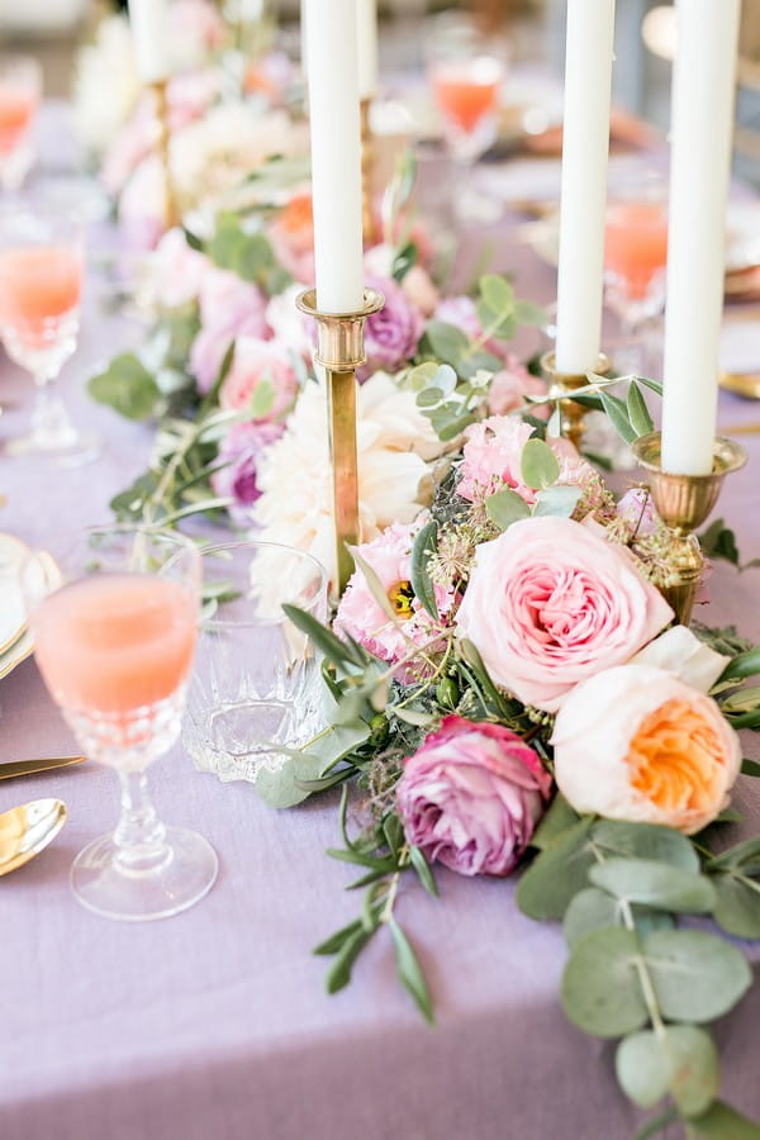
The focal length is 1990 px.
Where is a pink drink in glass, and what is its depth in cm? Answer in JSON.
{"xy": [115, 642], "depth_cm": 74.8}
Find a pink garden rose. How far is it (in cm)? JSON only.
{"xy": [556, 607], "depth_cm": 78.4}
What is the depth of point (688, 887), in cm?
72.7
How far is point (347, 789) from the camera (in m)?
0.834
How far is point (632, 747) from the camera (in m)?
0.757
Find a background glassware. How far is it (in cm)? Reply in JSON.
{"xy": [126, 701], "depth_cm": 75.7}
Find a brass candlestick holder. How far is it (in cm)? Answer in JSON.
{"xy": [342, 411], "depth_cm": 86.9}
